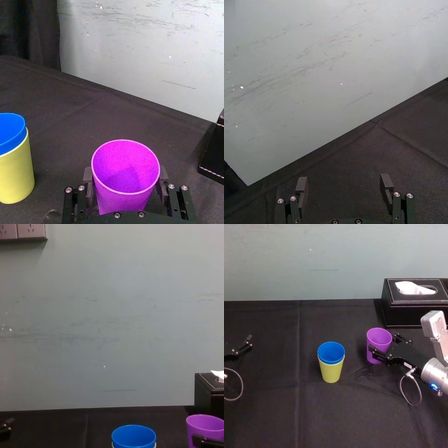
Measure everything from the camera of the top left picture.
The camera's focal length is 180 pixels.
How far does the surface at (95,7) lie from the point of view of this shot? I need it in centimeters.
About 74.8 centimeters

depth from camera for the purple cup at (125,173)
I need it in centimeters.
About 19.4 centimeters

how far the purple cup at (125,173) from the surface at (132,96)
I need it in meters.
About 0.287 meters

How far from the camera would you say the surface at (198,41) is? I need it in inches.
About 21.8 inches

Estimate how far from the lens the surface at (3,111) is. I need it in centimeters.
About 39.0 centimeters

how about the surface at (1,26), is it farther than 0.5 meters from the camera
Yes

